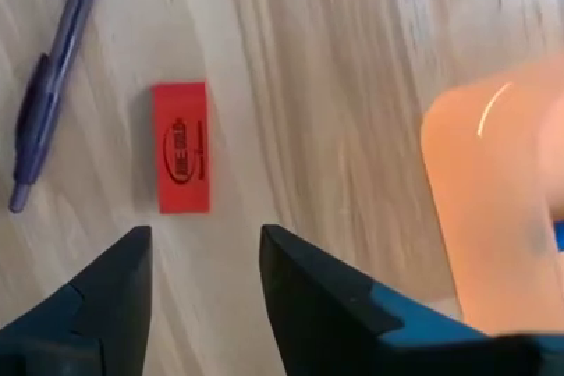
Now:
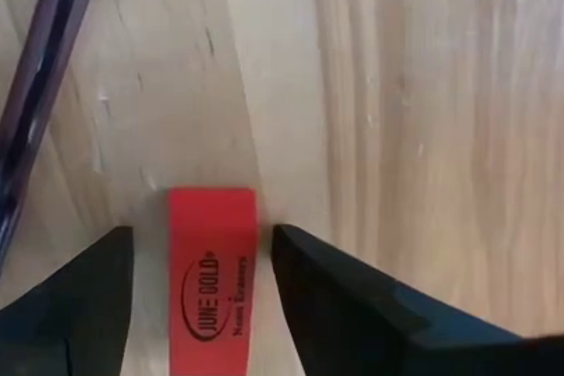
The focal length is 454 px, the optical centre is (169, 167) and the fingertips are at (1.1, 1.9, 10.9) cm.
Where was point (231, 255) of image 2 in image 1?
[193, 120]
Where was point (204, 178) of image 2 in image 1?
[173, 78]
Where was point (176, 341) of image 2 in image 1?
[162, 185]
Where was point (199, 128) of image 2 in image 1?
[168, 47]
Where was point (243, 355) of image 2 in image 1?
[206, 195]
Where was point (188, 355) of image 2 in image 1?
[171, 196]
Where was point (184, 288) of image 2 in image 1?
[165, 146]
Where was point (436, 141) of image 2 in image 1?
[307, 44]
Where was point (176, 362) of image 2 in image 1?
[163, 202]
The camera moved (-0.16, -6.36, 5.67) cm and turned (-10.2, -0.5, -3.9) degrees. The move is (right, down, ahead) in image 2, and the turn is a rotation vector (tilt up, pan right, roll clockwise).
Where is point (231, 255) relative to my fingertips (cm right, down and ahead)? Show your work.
Match in image 1: (193, 120)
Lens distortion: small
Without the rotation = (193, 120) rotated by (10.2, 0.5, 3.9) degrees = (204, 38)
Shift in y = 38 − 255 = -217 px
Pixels from centre = 38 − 167 = -129 px
Depth = (focal length × move down − pixels from centre × move ahead) / shift = (454 × (-6.36) − (-129) × 5.67) / (-217) = (-2887.44 − (-731.43)) / (-217) = -2156.01 / (-217) = 9.9 cm
Right of the camera = (x − centre x) × depth / focal length = (231 − 169) × 9.9 / 454 = 1.4 cm
Down from the camera = (y − centre y) × depth / focal length = (255 − 167) × 9.9 / 454 = 1.9 cm
From the fingertips = (right, down, depth) − fingertips = (1.4, 1.9, 9.9) − (1.1, 1.9, 10.9) = (0.3, 0.0, -1.0) cm
Would the fingertips close on that exact spot? yes
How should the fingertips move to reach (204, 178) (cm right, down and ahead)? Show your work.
Match in image 1: (173, 78)
Lens distortion: small
Without the rotation = (173, 78) rotated by (10.2, 0.5, 3.9) degrees = (187, -9)
Shift in y = -9 − 178 = -187 px
Pixels from centre = -9 − 167 = -176 px
Depth = (focal length × move down − pixels from centre × move ahead) / shift = (454 × (-6.36) − (-176) × 5.67) / (-187) = (-2887.44 − (-997.92)) / (-187) = -1889.52 / (-187) = 10.1 cm
Right of the camera = (x − centre x) × depth / focal length = (204 − 169) × 10.1 / 454 = 0.8 cm
Down from the camera = (y − centre y) × depth / focal length = (178 − 167) × 10.1 / 454 = 0.2 cm
From the fingertips = (right, down, depth) − fingertips = (0.8, 0.2, 10.1) − (1.1, 1.9, 10.9) = (-0.3, -1.7, -0.8) cm
Would the fingertips close on that exact spot? maybe
